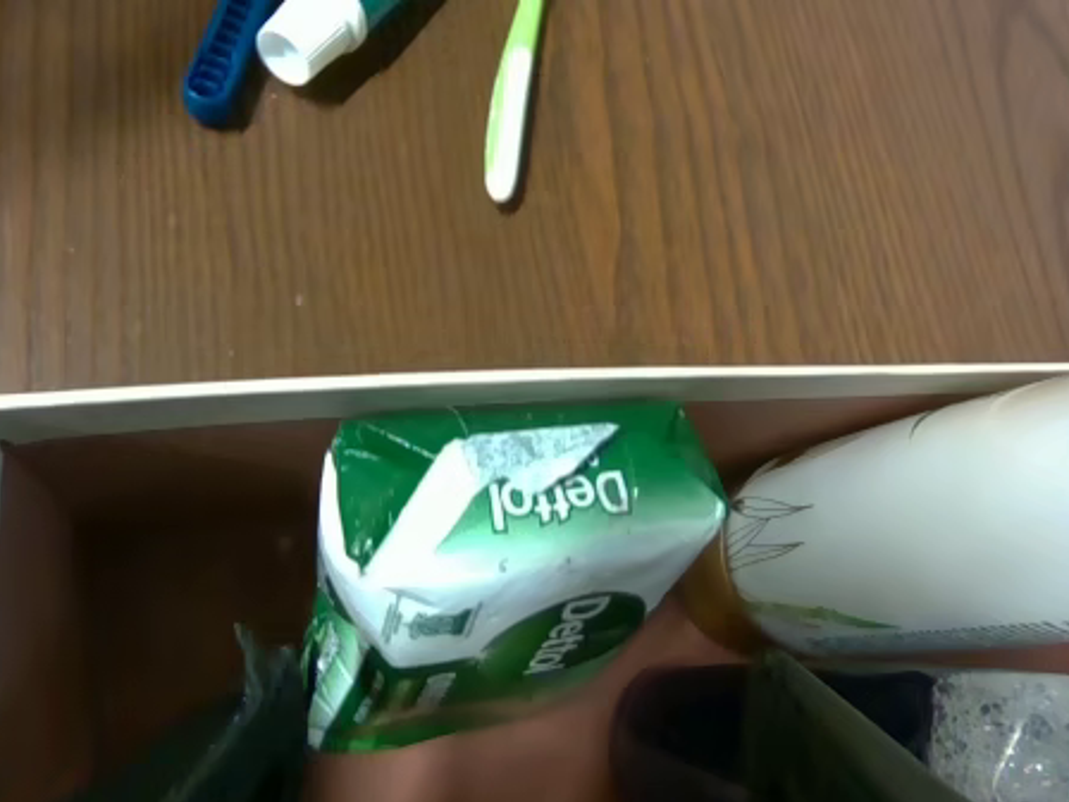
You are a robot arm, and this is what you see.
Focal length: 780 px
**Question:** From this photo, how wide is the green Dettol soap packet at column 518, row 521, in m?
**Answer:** about 0.052 m

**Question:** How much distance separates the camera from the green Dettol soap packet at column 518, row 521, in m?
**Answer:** about 0.100 m

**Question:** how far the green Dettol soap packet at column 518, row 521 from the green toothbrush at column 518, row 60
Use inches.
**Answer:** about 6.7 in

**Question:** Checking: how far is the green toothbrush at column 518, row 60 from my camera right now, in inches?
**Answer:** about 8.8 in

